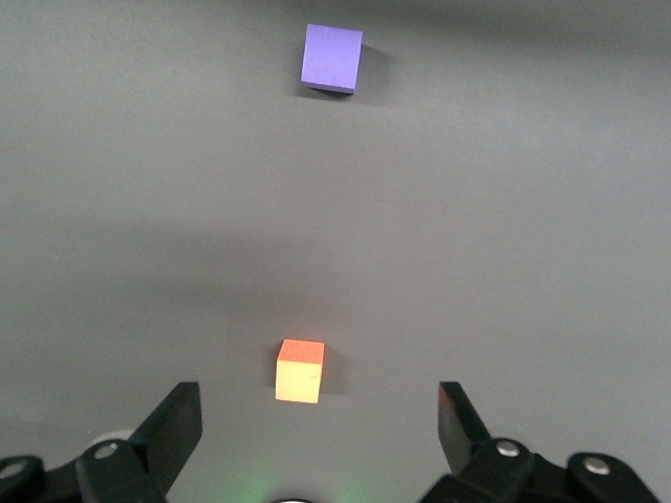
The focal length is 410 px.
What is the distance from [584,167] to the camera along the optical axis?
52.5 cm

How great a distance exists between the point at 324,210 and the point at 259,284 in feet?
0.472

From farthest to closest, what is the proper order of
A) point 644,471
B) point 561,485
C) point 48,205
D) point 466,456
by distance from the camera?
point 644,471
point 48,205
point 466,456
point 561,485

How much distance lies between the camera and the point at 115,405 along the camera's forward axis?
0.647 m

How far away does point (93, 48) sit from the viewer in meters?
0.509

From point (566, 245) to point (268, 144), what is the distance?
42.6cm

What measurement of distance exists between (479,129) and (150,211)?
0.455 meters

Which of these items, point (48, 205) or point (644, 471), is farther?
point (644, 471)

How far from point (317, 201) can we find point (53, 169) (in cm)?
36.4

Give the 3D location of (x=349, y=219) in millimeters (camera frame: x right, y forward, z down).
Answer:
(15, 555, -46)

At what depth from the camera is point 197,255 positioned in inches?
22.67

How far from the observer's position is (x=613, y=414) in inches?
24.41

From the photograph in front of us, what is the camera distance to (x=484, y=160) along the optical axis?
0.528 m

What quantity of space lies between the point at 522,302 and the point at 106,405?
66.4cm

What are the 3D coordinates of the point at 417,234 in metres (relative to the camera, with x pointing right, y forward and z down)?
(0.109, 0.556, -0.026)

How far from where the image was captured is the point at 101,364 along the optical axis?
62.9cm

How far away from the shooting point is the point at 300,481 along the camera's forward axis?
67.5cm

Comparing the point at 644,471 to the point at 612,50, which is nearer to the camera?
the point at 612,50

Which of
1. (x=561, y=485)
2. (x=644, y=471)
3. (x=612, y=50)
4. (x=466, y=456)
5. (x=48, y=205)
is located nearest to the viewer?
(x=561, y=485)

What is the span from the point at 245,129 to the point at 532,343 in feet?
1.657

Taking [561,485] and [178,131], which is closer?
[561,485]

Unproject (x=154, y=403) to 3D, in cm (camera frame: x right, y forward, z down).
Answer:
(-29.4, 64.4, 24.1)

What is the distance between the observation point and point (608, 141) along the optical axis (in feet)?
1.692
